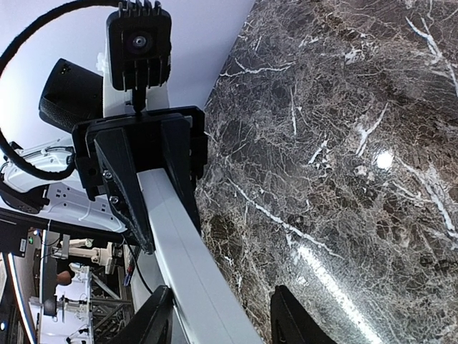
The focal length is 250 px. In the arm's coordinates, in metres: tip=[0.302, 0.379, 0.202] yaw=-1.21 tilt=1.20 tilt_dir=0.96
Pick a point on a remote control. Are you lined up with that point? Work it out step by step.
Remote control: at (182, 244)
Where the gripper would land if it went straight down: (385, 271)
Error right in the picture ≈ -0.005 m
Error up in the picture ≈ 0.022 m
Picture right, in the arm's axes = (cos(yaw), sin(yaw)) = (cos(-1.21), sin(-1.21)) = (0.353, -0.936)
Picture up, in the arm's axes = (-sin(yaw), cos(yaw)) = (0.936, 0.353)
Move = error right · picture right + error up · picture up = -0.005 · (0.353, -0.936) + 0.022 · (0.936, 0.353) = (0.019, 0.012) m
New position = tip + move = (0.302, 0.379) + (0.019, 0.012) = (0.321, 0.391) m
Distance to move = √(0.019² + 0.012²) = 0.022 m
Lined up (within 0.02 m)? 0.022 ≥ 0.02, so no
